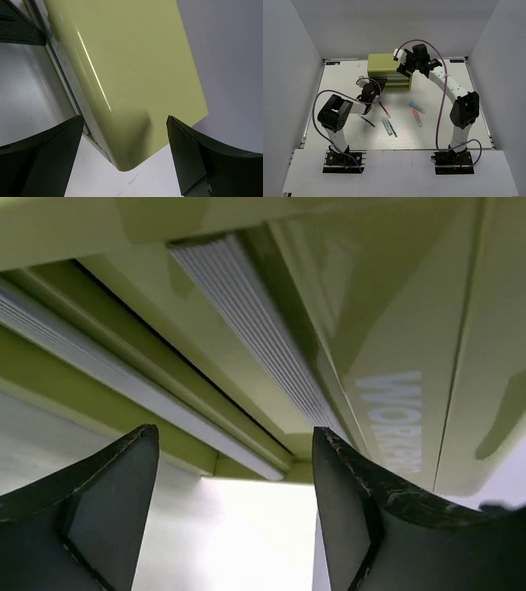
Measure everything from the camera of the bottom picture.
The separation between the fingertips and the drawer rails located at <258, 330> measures 6.2 cm.
